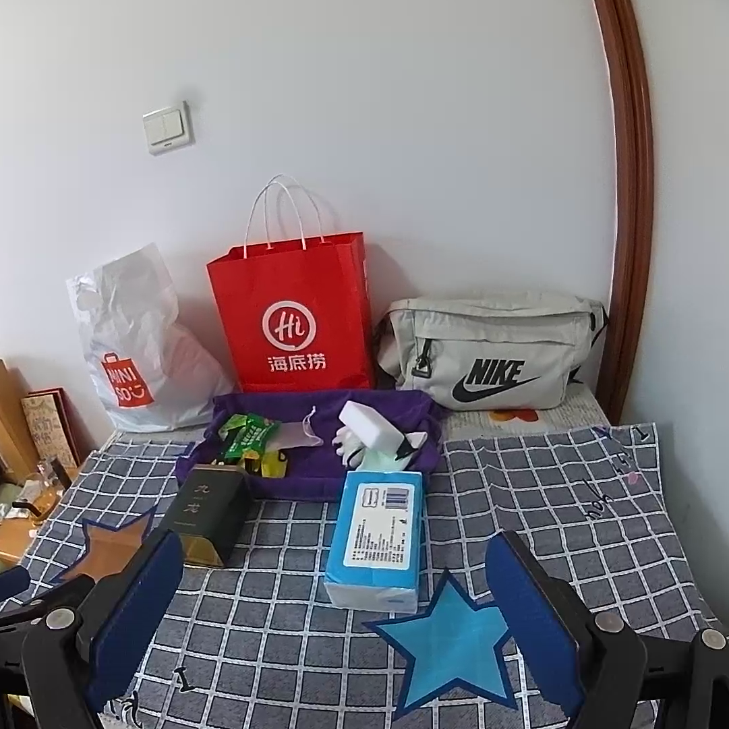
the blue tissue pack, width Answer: 90 mm.
